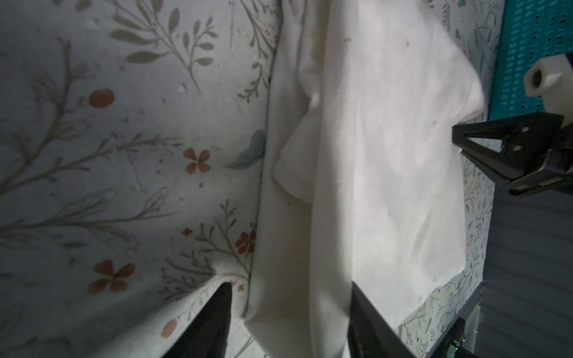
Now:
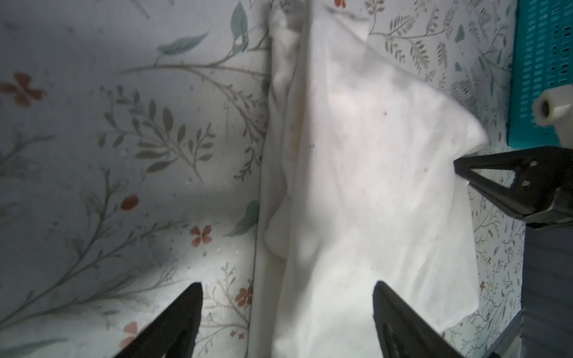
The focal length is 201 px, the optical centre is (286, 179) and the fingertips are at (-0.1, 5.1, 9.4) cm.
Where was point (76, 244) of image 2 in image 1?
[20, 142]
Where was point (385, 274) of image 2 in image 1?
[397, 225]
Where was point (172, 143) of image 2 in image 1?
[161, 30]
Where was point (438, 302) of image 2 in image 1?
[434, 261]
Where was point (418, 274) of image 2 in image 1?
[420, 231]
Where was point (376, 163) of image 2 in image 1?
[394, 100]
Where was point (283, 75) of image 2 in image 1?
out of view
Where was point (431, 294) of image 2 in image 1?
[429, 252]
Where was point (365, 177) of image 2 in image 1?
[383, 113]
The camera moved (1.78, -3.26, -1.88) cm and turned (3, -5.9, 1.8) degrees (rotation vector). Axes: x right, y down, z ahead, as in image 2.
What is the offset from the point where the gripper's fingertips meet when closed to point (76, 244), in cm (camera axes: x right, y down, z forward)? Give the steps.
In image 1: (20, 142)
Lens distortion: small
Corrected for the turn = (20, 142) rotated by (-3, 5.9, -1.8) degrees = (71, 163)
Disparity in y = 163 - 244 = -81 px
Pixels from centre = 163 - 179 = -16 px
Depth = (focal length * move down - pixels from centre * move ahead) / disparity = (201 * (-3.26) - (-16) * (-1.88)) / (-81) = (-655.26 - 30.08) / (-81) = -685.34 / (-81) = 8.5 cm
Right of the camera = (x - centre x) * depth / focal length = (76 - 286) * 8.5 / 201 = -8.9 cm
Down from the camera = (y - centre y) * depth / focal length = (244 - 179) * 8.5 / 201 = 2.7 cm
From the fingertips = (right, down, depth) - fingertips = (-8.9, 2.7, 8.5) - (-0.1, 5.1, 9.4) = (-8.8, -2.4, -0.9) cm
Between the fingers? no
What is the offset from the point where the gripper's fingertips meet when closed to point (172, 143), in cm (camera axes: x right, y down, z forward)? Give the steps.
In image 1: (161, 30)
Lens distortion: small
Corrected for the turn = (161, 30) rotated by (-3, 5.9, -1.8) degrees = (188, 57)
Disparity in y = 57 - 143 = -86 px
Pixels from centre = 57 - 179 = -122 px
Depth = (focal length * move down - pixels from centre * move ahead) / disparity = (201 * (-3.26) - (-122) * (-1.88)) / (-86) = (-655.26 - 229.36) / (-86) = -884.62 / (-86) = 10.3 cm
Right of the camera ~ -5.9 cm
Down from the camera ~ -1.7 cm
From the fingertips = (right, down, depth) - fingertips = (-5.9, -1.7, 10.3) - (-0.1, 5.1, 9.4) = (-5.8, -6.8, 0.9) cm
Between the fingers? no
